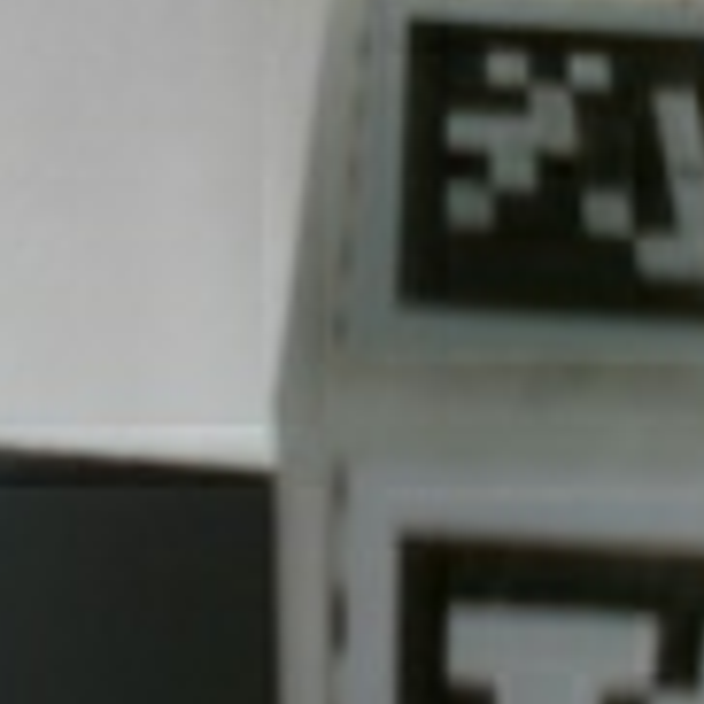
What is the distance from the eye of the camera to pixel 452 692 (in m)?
0.061

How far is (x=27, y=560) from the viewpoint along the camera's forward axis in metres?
0.224

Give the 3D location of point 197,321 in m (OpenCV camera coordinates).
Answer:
(-0.013, -0.001, 0.101)

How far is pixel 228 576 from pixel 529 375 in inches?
6.65

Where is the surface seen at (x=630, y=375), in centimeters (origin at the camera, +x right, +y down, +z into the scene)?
(1.3, 0.1, 5.8)

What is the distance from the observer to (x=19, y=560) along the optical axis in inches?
8.80

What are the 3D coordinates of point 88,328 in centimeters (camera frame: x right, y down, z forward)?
(-2.1, -0.1, 10.2)

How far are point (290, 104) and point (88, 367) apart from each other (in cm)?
2.2

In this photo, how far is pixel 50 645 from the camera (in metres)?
0.229

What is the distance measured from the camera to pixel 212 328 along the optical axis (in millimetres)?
101

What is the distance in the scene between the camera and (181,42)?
0.312ft

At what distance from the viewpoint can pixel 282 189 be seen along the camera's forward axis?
0.097 metres

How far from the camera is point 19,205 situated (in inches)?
3.93

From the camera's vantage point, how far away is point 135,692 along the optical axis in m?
0.231
